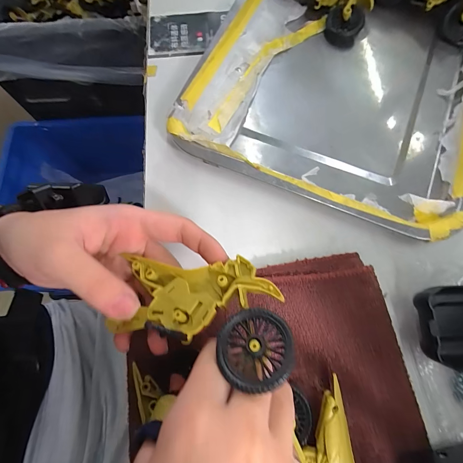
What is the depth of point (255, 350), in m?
0.12
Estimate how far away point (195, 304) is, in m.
0.15
